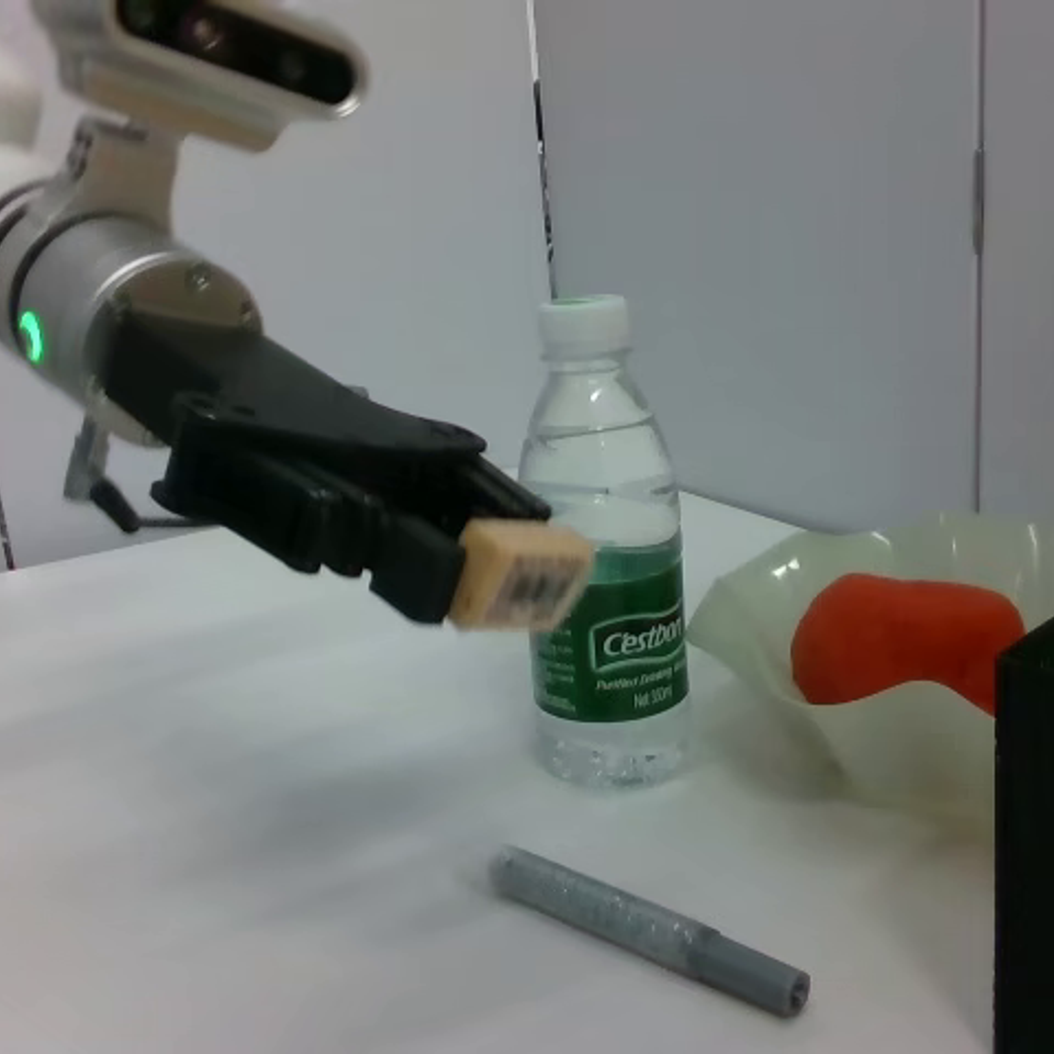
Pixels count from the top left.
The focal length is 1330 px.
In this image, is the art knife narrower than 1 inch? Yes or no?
Yes
